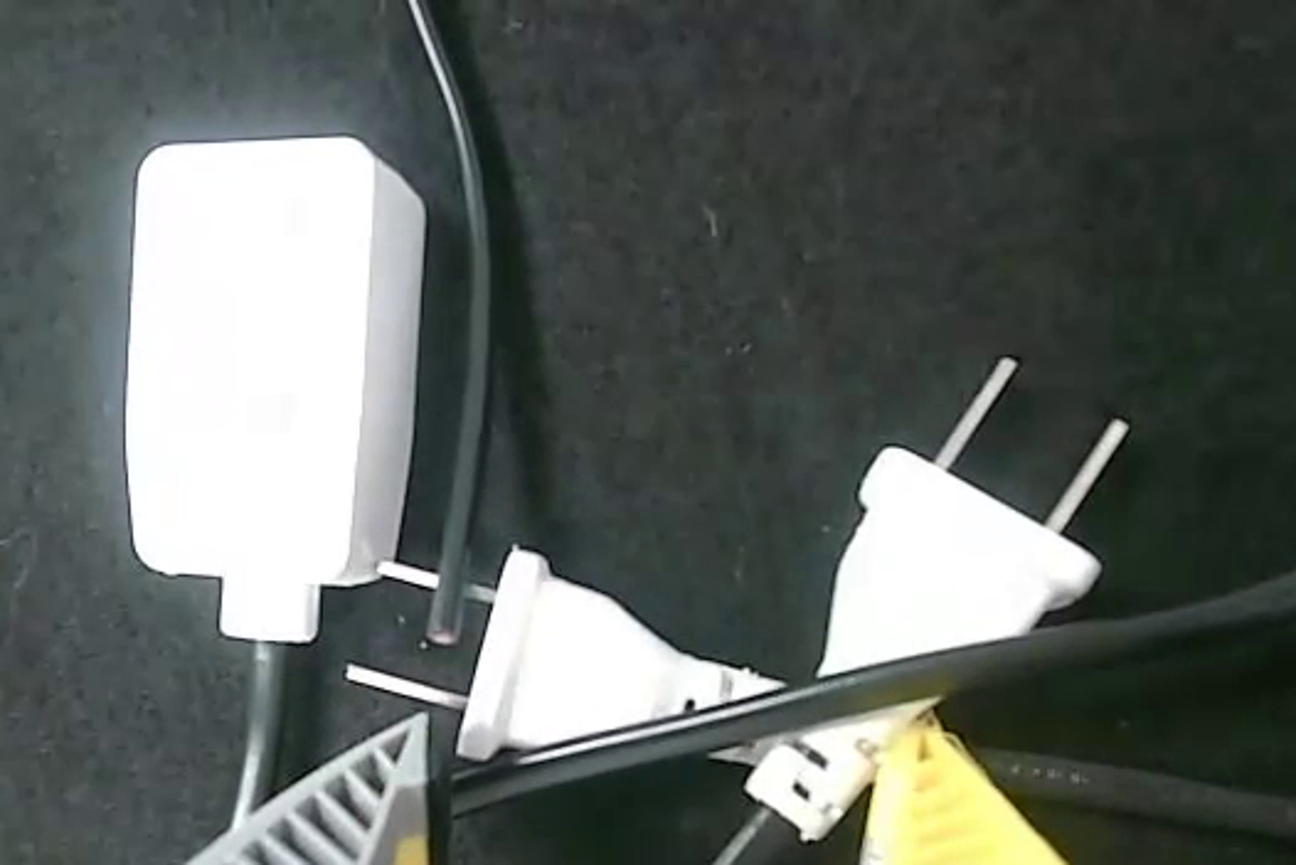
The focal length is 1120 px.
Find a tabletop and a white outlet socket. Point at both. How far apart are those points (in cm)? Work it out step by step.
Tabletop: at (843, 195), depth ≈ 13.0 cm
White outlet socket: at (272, 358), depth ≈ 12.6 cm
Gap across the image ≈ 6.8 cm
Depth gap = 13.0 - 12.6 = 0.4 cm
Straight-line distance = sqrt(gap across the image^2 + depth gap^2) = sqrt(6.8^2 + 0.4^2) = 6.8 cm
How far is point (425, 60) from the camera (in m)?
0.14
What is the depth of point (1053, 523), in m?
0.12
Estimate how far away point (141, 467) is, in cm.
13.0
